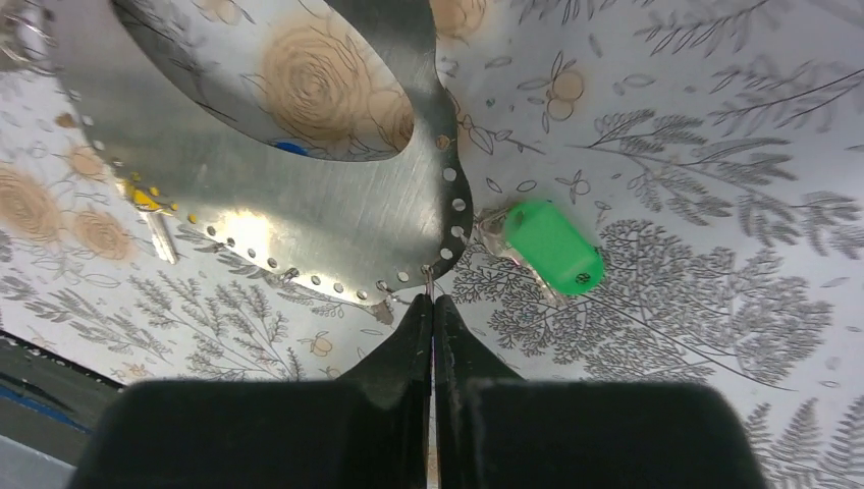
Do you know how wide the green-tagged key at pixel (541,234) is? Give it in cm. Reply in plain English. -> The green-tagged key at pixel (541,234) is approximately 2.1 centimetres in width.
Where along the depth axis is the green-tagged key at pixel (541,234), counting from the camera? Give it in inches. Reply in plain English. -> The distance between the lens and the green-tagged key at pixel (541,234) is 6.6 inches.
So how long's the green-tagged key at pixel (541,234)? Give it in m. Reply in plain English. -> In real life, the green-tagged key at pixel (541,234) is about 0.046 metres long.
